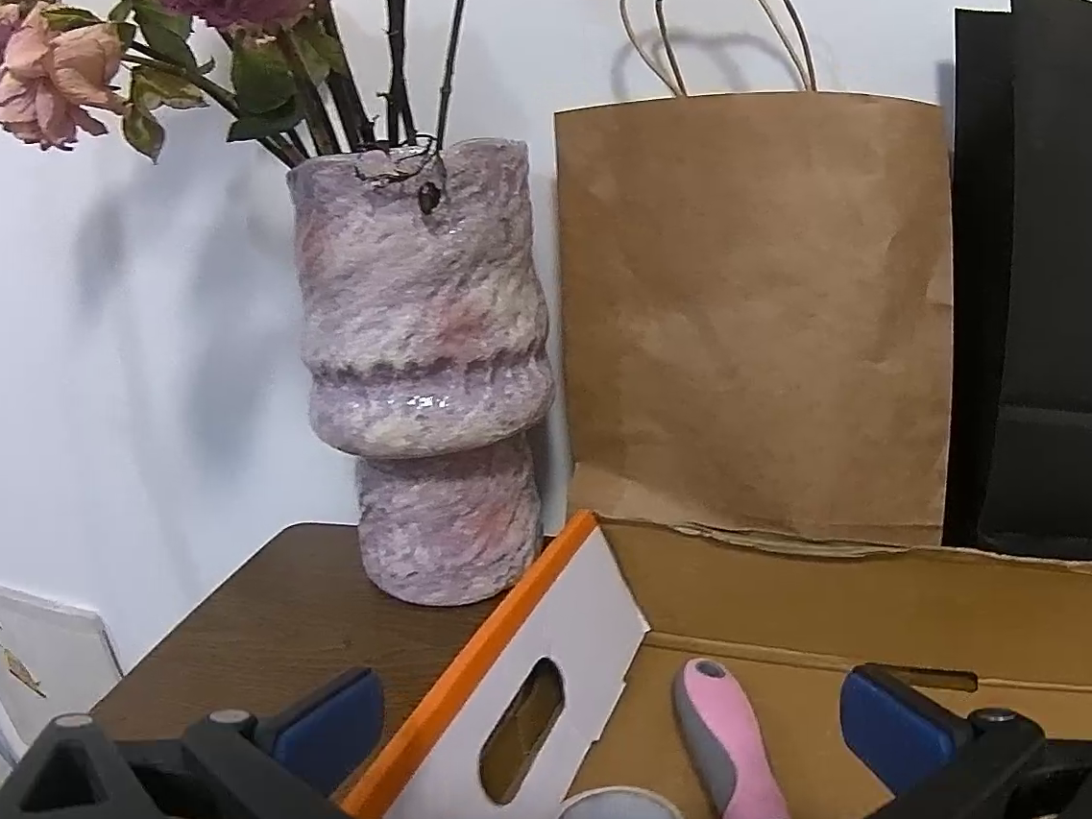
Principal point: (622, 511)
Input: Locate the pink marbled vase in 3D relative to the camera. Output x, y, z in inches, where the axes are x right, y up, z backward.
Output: (-3.3, 3.3, -11.7)
